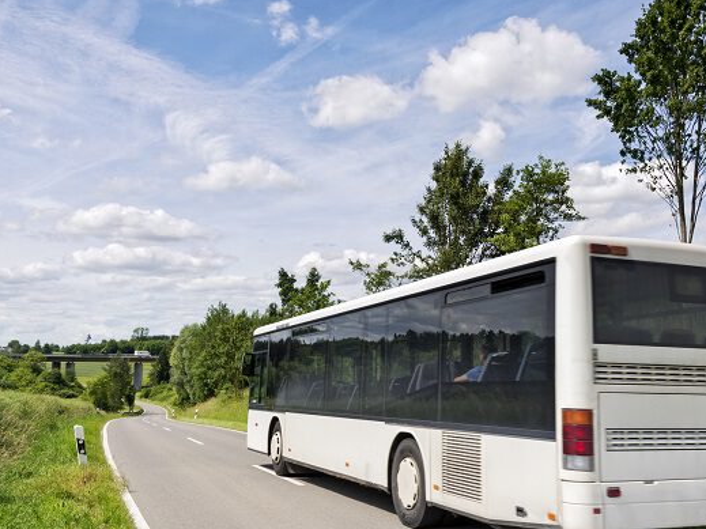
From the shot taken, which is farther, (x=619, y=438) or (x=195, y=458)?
(x=195, y=458)

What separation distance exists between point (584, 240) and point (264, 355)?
10.7 meters

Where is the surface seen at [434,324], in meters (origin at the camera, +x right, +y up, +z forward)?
(0.92, -0.67, 8.79)

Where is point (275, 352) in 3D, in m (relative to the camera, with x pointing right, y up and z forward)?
(-1.49, -1.73, 15.60)

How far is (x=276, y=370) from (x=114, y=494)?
14.5 ft

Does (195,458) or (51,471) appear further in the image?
(195,458)

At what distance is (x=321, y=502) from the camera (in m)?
11.0

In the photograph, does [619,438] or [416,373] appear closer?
[619,438]

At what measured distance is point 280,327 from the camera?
51.4ft

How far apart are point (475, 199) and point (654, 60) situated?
1220cm

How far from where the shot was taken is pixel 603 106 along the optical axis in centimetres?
1987

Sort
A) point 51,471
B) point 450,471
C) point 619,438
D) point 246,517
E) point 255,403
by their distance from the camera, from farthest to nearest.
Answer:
point 255,403, point 51,471, point 246,517, point 450,471, point 619,438

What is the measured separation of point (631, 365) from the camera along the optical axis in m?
6.52

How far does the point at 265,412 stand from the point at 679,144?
12.0 metres

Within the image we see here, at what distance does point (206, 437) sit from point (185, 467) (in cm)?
1130

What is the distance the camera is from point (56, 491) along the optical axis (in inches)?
449

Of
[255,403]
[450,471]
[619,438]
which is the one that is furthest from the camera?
[255,403]

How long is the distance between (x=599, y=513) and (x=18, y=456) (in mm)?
13529

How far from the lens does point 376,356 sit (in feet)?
34.0

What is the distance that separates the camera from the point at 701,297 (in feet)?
22.8

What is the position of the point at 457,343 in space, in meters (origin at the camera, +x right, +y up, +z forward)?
(1.10, -0.83, 8.22)

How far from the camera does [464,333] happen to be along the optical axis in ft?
26.6

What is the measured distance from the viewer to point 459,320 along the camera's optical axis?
8246 mm
